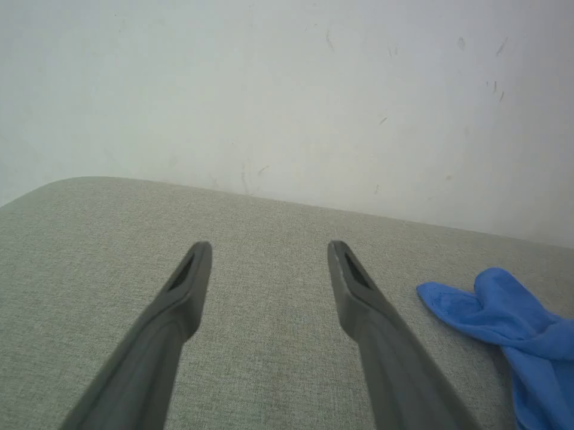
**i need the depth for the surface at (185, 364)**
about 19.9 centimeters

**Tell which is farther away: the surface at (37, 357) or the surface at (257, 199).**
the surface at (257, 199)

**Pick the nearer of the surface at (238, 38) and the surface at (552, 408).**
the surface at (552, 408)

